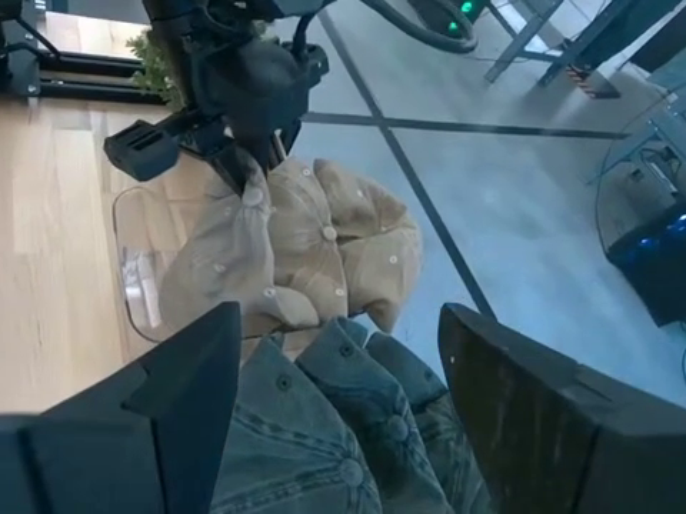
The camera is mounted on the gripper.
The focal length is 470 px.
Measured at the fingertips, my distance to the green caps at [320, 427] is two hundred sixteen millimetres.
